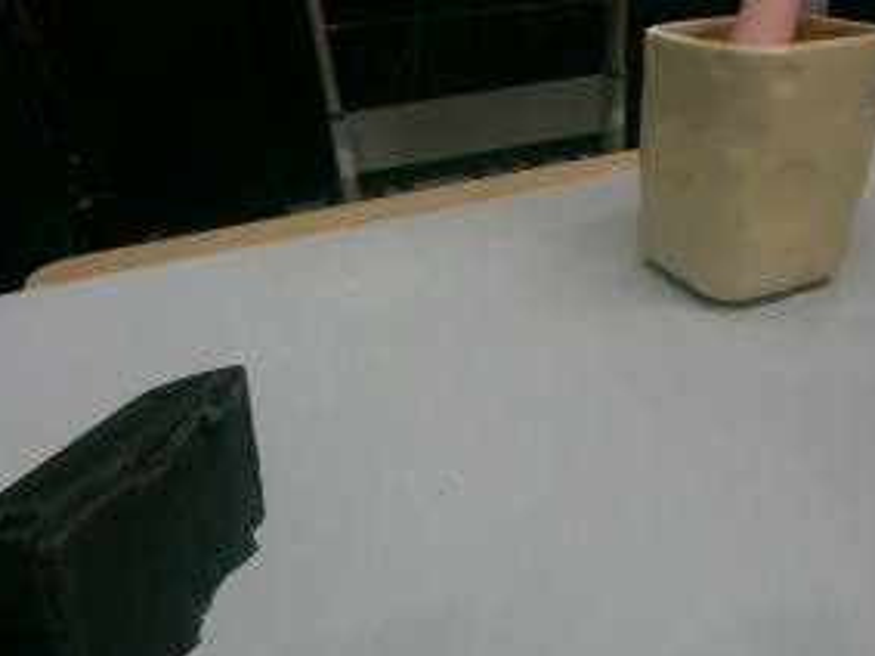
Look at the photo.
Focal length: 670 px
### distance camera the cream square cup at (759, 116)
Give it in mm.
258 millimetres

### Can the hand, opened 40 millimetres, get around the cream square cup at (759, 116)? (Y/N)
N

